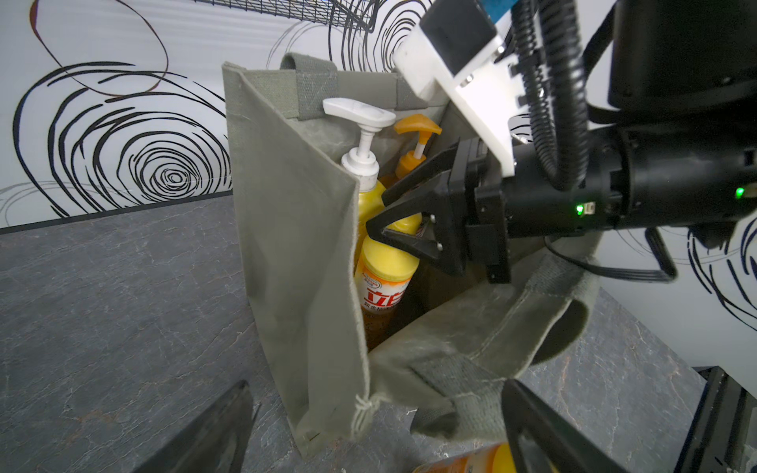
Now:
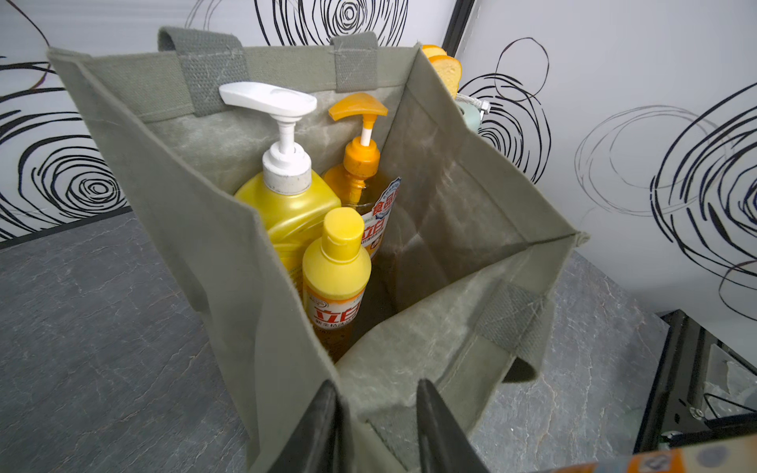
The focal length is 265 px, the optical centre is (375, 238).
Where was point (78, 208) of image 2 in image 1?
[156, 192]
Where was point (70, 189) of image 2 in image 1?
[154, 176]
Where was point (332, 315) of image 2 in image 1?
[382, 297]
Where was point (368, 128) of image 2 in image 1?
[422, 143]
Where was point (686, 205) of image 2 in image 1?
[726, 256]
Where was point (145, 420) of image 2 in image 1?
[196, 381]
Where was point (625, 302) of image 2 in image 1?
[658, 349]
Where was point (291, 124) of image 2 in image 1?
[372, 133]
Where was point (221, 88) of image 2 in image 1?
[325, 100]
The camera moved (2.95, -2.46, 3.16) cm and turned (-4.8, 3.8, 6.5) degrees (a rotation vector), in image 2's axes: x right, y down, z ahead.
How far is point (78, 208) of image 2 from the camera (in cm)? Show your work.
Same point in image 1: (156, 192)
Lens distortion: small
With the camera's turn undone = (156, 192) rotated by (4.8, -3.8, -6.5) degrees = (116, 194)
Shift in x = 116 - 78 = 38 px
Pixels from centre = 116 - 375 = -259 px
Depth = (focal length × move right - pixels from centre × move ahead) / shift = (265 × 2.95 - (-259) × 3.16) / 38 = (781.75 - (-818.44)) / 38 = 1600.19 / 38 = 42.1 cm
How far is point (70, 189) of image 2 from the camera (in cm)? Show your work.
Same point in image 1: (154, 176)
Lens distortion: small
With the camera's turn undone = (154, 176) rotated by (4.8, -3.8, -6.5) degrees = (110, 176)
Shift in x = 110 - 70 = 40 px
Pixels from centre = 110 - 375 = -265 px
Depth = (focal length × move right - pixels from centre × move ahead) / shift = (265 × 2.95 - (-265) × 3.16) / 40 = (781.75 - (-837.4)) / 40 = 1619.15 / 40 = 40.5 cm
